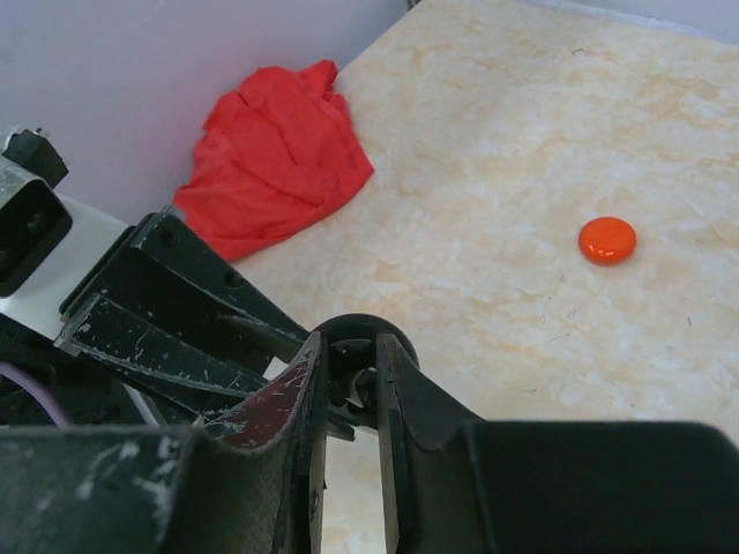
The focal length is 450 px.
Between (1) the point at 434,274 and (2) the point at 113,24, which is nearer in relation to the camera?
(1) the point at 434,274

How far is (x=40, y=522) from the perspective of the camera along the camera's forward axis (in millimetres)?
29

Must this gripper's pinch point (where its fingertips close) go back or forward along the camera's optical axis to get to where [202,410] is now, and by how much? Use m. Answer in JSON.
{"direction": "forward", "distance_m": 0.062}

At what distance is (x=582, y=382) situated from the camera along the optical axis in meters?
0.377

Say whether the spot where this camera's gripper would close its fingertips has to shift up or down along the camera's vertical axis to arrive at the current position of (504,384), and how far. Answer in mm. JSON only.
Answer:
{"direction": "down", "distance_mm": 71}

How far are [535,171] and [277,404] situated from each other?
485 mm

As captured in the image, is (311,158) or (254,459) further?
(311,158)

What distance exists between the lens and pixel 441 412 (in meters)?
0.083

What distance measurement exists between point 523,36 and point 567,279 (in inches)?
15.70

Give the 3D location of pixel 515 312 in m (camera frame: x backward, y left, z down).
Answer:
(-0.426, -0.138, 0.030)

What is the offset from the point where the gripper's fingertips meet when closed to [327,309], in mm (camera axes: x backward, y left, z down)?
(-342, 42, 11)

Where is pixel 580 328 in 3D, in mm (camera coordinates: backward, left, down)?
(-400, -187, 42)

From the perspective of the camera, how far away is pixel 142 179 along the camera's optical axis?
25.68 inches

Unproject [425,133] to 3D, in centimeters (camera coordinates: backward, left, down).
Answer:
(-58.5, -7.3, -19.1)

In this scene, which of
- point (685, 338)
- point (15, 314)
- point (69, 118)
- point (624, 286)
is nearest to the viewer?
point (15, 314)

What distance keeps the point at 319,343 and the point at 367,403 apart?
0.130ft

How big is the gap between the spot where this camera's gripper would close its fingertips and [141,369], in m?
0.096

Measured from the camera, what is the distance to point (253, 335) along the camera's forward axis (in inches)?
8.69

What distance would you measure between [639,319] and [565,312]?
6.0cm

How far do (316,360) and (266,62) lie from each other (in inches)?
27.07

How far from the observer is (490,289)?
446 millimetres

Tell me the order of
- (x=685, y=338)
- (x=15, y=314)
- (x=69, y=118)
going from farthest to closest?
(x=69, y=118) → (x=685, y=338) → (x=15, y=314)

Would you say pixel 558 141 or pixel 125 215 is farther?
pixel 125 215

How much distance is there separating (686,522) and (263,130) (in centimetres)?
63.7

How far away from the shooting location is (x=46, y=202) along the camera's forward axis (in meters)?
0.168

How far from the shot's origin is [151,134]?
62.9 cm

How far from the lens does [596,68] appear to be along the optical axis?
55.5 centimetres
